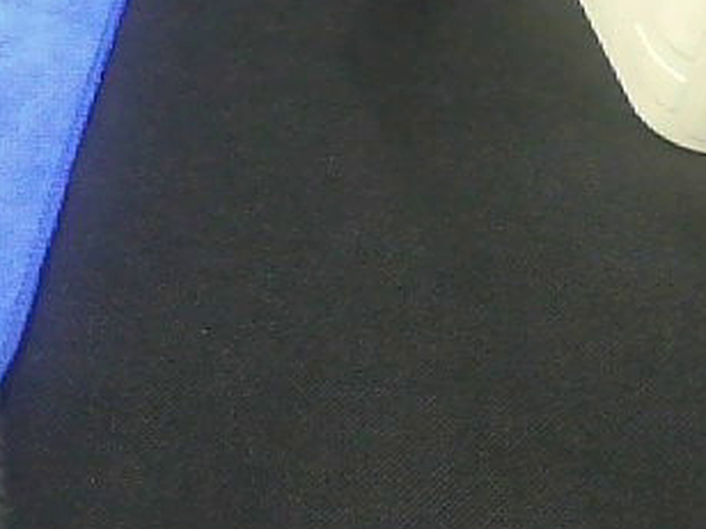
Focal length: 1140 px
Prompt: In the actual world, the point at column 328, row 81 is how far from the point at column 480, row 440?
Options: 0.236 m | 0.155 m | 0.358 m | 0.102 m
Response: 0.155 m

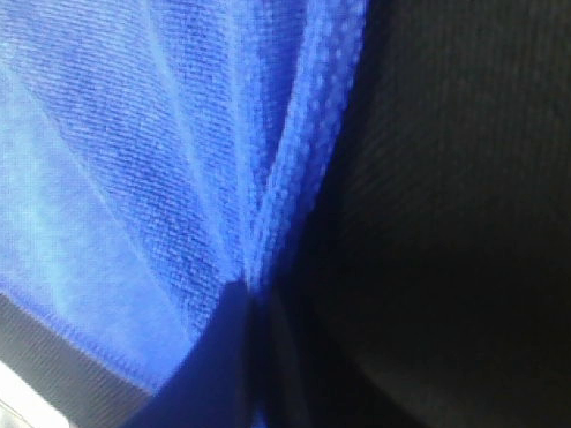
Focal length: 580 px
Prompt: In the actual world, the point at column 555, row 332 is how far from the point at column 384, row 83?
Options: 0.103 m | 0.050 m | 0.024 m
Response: 0.050 m

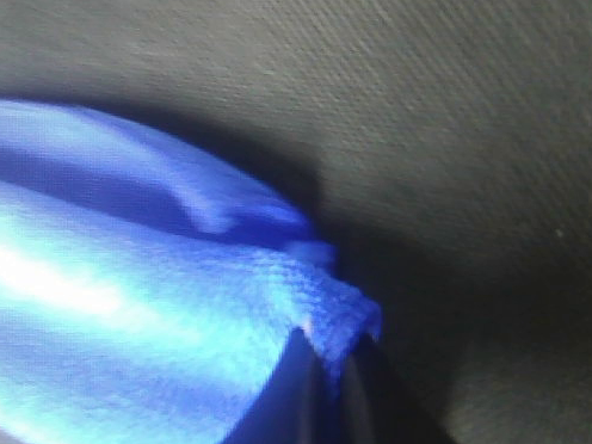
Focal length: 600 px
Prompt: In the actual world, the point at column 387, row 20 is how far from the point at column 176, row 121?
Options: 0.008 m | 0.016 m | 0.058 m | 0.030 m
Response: 0.058 m

